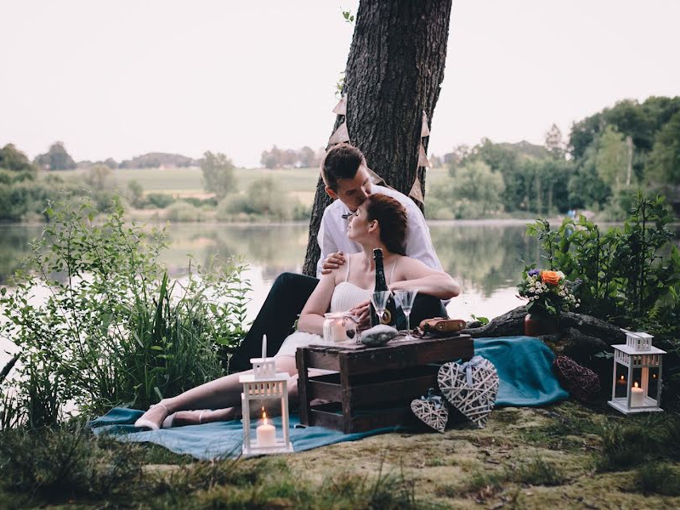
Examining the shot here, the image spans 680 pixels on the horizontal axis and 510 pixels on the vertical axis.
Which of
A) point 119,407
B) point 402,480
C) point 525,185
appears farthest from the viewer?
point 525,185

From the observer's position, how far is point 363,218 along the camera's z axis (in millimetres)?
3551

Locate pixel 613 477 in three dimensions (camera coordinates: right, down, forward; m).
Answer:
(0.95, 0.77, 2.53)

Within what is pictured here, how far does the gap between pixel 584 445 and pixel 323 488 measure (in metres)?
1.28

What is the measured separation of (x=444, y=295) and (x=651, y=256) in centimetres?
174

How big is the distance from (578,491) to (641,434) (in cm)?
67

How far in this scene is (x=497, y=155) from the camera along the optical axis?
60.7ft

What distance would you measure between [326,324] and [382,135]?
6.55 ft

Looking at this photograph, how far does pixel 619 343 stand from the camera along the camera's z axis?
4154mm

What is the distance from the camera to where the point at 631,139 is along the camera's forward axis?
75.5ft

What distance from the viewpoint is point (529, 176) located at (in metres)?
19.0

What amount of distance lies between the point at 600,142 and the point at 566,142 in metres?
1.12

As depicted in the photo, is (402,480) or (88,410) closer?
(402,480)

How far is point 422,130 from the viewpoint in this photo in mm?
4951

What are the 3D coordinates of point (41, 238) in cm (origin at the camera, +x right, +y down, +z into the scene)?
(-209, -12, 506)

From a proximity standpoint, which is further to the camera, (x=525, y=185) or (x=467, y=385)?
(x=525, y=185)

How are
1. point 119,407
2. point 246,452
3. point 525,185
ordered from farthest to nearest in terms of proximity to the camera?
point 525,185 → point 119,407 → point 246,452

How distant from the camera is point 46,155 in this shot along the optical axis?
35.8ft

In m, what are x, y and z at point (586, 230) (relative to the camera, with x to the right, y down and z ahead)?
(1.61, -0.16, 4.74)

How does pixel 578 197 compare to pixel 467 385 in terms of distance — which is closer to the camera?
pixel 467 385

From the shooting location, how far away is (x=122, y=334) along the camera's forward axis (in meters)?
4.41

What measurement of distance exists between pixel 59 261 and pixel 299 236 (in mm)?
4452

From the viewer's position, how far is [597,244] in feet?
15.2
